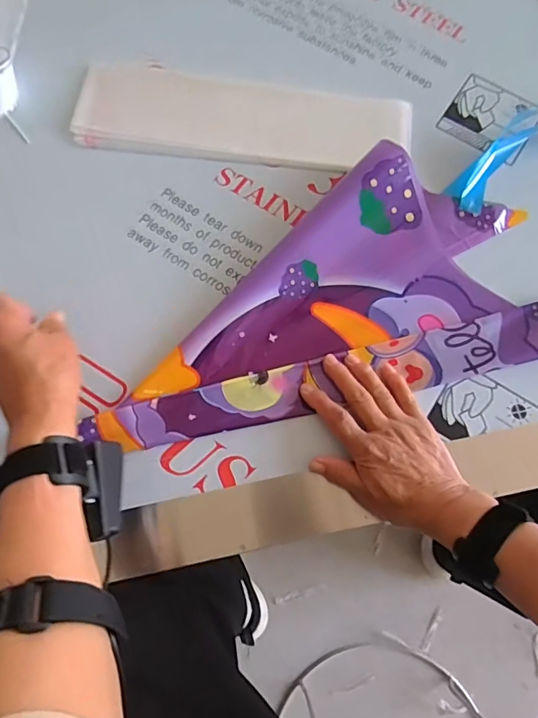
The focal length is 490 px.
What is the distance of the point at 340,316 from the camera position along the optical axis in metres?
0.475

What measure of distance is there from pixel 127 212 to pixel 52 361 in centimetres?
21.5

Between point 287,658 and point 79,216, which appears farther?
point 287,658

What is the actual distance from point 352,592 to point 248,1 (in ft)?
2.823

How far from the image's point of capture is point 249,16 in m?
0.587

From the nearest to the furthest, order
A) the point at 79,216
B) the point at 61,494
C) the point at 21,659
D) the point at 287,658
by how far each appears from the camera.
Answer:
the point at 21,659 → the point at 61,494 → the point at 79,216 → the point at 287,658

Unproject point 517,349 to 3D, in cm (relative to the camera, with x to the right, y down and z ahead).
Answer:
(22.9, -0.8, 45.3)

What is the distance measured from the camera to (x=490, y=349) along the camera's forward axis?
0.461 metres

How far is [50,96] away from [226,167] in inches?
8.38

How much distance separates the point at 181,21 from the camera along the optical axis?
0.579 metres

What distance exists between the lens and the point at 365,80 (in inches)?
22.04

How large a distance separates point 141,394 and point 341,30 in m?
0.480

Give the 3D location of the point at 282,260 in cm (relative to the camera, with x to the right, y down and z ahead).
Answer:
(1.3, -9.4, 47.3)

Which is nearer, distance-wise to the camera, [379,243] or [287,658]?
[379,243]

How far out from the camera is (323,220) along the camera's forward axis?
477 millimetres

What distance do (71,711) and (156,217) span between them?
418mm

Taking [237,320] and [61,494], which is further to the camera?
[237,320]

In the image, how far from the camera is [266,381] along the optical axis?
0.455 meters

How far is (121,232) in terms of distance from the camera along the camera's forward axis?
502 mm

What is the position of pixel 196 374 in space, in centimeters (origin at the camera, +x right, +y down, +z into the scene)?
(-6.7, 1.5, 45.3)

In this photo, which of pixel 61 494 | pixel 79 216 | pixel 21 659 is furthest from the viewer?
pixel 79 216

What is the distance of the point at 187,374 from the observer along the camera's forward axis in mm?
452

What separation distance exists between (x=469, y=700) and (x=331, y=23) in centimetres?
96.8
